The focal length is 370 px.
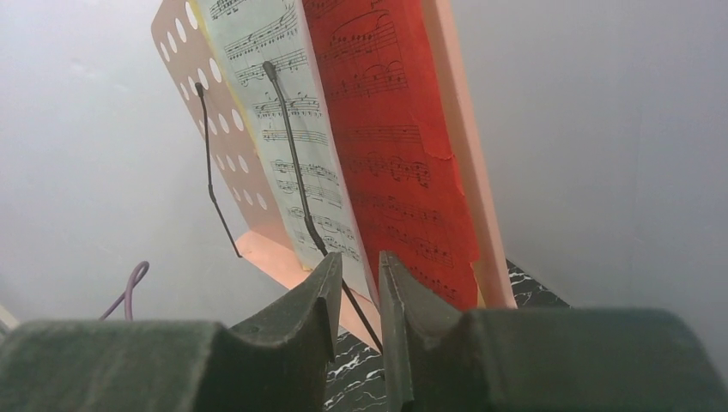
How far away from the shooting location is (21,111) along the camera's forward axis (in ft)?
2.026

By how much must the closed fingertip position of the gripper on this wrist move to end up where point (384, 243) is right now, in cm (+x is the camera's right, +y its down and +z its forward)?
(1.3, 0.0, 5.9)

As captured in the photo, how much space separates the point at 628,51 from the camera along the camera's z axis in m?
0.427

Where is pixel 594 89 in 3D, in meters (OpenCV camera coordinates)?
(0.305, -0.160, 0.490)

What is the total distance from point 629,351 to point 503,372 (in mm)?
11

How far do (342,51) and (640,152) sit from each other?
1.546ft

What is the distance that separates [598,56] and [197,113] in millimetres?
491

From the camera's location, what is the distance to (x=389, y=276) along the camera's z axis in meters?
0.111

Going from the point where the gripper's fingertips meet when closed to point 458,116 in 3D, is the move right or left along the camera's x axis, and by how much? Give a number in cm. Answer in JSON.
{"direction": "right", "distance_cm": 3.6}

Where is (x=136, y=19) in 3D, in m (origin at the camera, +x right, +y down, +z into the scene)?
(-0.384, -0.321, 0.620)

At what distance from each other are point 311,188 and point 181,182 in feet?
1.890

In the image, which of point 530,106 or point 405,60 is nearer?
point 405,60

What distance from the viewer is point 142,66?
0.645 meters

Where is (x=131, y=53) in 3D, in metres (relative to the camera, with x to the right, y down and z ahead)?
(-0.401, -0.269, 0.634)

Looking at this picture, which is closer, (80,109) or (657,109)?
(657,109)

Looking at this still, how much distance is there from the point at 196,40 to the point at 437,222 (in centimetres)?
27.2

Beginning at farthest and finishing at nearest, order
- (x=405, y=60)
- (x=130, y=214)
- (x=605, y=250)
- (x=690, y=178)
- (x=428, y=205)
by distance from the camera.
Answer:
(x=130, y=214) > (x=605, y=250) > (x=690, y=178) > (x=428, y=205) > (x=405, y=60)

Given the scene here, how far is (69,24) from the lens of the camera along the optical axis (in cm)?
59.7

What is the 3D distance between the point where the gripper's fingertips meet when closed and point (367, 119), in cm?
6.3

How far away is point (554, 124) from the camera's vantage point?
58.4cm

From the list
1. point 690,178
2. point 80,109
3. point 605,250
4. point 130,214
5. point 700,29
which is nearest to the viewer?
point 700,29

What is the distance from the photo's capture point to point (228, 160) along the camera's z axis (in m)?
0.402

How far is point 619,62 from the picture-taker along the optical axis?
1.455ft

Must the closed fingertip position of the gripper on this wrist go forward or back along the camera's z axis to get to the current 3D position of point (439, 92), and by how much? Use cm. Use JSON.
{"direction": "back", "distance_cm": 2.0}

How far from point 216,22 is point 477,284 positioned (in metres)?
0.234

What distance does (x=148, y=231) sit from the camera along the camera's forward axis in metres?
0.743

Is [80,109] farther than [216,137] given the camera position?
Yes
